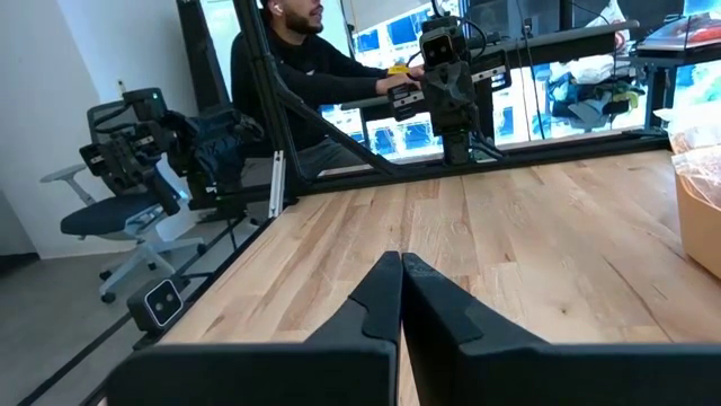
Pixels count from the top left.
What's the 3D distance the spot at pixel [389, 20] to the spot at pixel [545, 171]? Around 307.9 centimetres.
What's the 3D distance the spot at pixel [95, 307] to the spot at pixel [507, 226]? Around 245.9 centimetres.
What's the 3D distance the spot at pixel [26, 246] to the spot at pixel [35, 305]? Around 108.3 centimetres.
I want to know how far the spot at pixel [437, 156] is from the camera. About 81.4 centimetres.
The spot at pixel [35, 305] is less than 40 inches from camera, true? no
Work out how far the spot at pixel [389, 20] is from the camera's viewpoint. It's about 328.6 centimetres away.
